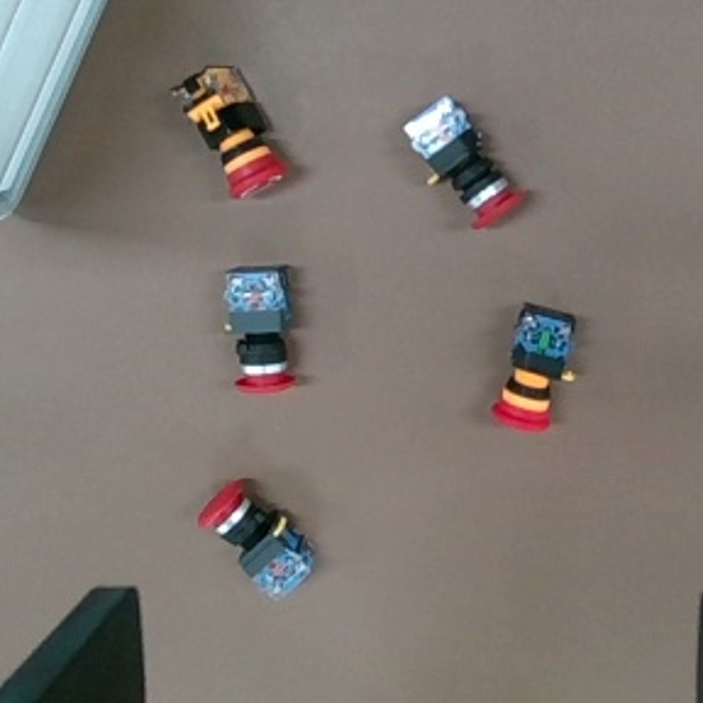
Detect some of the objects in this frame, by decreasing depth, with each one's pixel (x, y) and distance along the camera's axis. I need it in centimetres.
1. small toy figure: [277, 557]; 61.7 cm
2. small toy figure: [257, 299]; 58.4 cm
3. small toy figure: [543, 345]; 58.1 cm
4. small toy figure: [445, 137]; 56.4 cm
5. small toy figure: [218, 101]; 55.6 cm

